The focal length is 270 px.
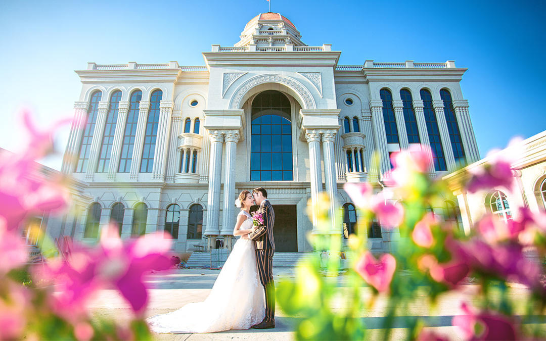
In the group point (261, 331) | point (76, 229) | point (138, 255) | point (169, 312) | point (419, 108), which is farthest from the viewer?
point (419, 108)

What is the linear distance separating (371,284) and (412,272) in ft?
0.31

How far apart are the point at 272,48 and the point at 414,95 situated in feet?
36.4

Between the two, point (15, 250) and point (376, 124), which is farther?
point (376, 124)

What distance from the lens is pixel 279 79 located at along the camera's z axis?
59.7 ft

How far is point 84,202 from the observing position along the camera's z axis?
11711 millimetres

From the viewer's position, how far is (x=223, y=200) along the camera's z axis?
53.2 ft

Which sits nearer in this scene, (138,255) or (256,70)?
(138,255)

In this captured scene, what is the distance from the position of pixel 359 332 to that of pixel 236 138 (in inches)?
661

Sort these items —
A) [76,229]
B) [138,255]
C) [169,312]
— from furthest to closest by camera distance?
[76,229]
[169,312]
[138,255]

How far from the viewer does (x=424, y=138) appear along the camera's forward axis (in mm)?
18766

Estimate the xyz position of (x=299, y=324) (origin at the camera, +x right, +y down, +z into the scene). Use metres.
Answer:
(0.05, 0.32, 0.55)

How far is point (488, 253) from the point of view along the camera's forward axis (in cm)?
53

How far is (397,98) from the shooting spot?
65.1 ft

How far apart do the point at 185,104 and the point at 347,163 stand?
40.8 ft

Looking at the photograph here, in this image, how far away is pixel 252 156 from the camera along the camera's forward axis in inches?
736

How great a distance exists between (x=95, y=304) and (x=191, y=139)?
14694 millimetres

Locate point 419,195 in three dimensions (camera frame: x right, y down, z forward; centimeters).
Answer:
(32, 5, 58)

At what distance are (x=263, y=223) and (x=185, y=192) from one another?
15215 millimetres

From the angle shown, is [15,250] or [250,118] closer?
[15,250]

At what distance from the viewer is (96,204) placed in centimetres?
1734

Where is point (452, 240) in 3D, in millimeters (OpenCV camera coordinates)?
(375, 145, 559)

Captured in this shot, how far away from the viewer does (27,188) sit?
0.62 metres
